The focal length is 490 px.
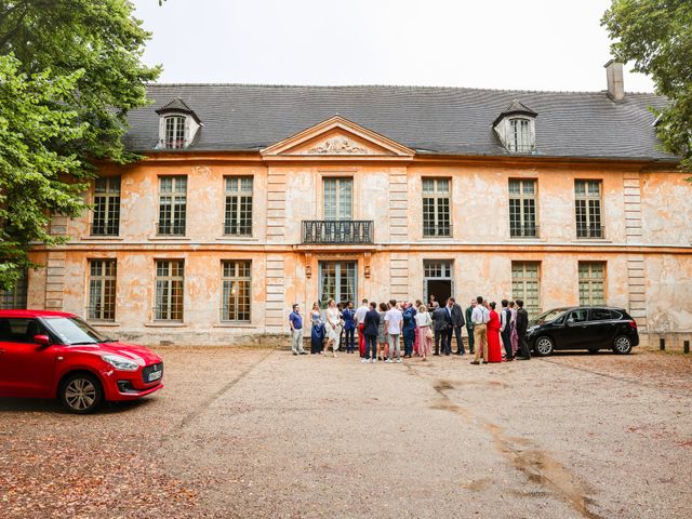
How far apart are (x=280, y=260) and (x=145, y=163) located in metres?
6.42

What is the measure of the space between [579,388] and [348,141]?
12621mm

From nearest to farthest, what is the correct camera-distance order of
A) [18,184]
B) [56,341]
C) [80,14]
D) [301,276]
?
[56,341], [18,184], [80,14], [301,276]

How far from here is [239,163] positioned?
62.0 ft

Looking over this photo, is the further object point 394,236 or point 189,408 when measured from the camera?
point 394,236

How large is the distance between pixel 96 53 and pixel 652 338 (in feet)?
71.4

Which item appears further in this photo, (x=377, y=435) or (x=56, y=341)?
(x=56, y=341)

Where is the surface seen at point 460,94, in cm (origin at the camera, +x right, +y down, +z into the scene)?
(536, -775, 2309)

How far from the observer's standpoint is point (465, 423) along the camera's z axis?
263 inches

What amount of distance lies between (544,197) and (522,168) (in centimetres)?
143

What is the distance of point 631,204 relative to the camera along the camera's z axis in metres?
19.4

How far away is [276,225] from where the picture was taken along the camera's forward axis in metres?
18.6

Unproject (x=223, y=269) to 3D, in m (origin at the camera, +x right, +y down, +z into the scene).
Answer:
(-4.69, 0.39, 18.77)

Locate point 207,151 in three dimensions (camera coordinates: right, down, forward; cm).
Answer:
(-526, -407, 1859)

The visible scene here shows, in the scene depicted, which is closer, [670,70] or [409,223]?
[670,70]

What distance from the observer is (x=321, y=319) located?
1655 centimetres

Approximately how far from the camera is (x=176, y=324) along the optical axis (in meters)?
18.2

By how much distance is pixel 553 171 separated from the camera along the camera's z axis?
19.4 m

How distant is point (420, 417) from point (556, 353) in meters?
10.7

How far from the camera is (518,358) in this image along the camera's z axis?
14.4 m

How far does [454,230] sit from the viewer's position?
18953mm

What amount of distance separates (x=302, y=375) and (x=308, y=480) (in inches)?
261

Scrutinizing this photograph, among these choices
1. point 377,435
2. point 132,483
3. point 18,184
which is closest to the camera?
point 132,483
